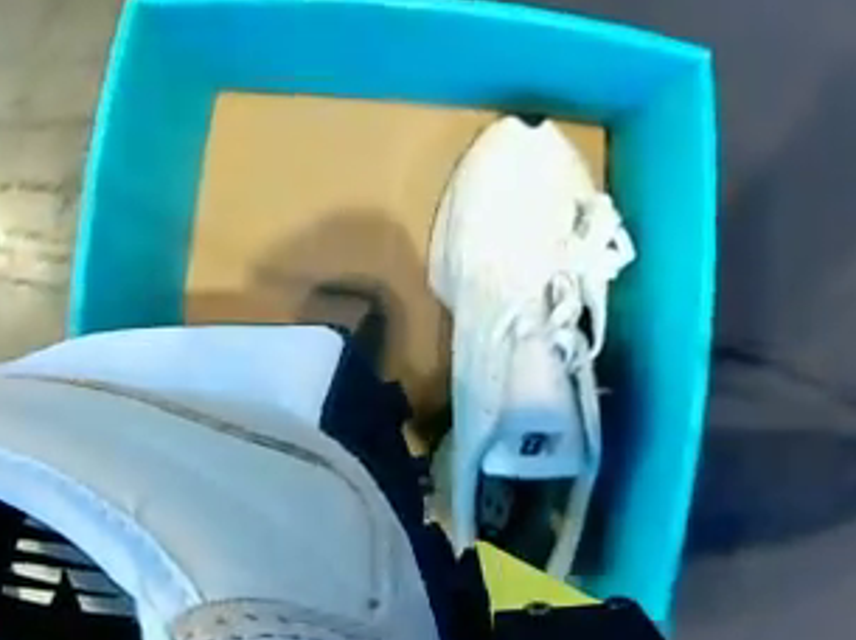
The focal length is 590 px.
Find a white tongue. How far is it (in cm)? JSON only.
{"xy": [537, 439], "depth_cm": 28.4}
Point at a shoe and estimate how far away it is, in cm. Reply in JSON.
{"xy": [531, 248], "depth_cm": 30.8}
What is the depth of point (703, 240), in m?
0.264
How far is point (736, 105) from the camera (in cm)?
41.0
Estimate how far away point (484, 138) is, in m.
0.337
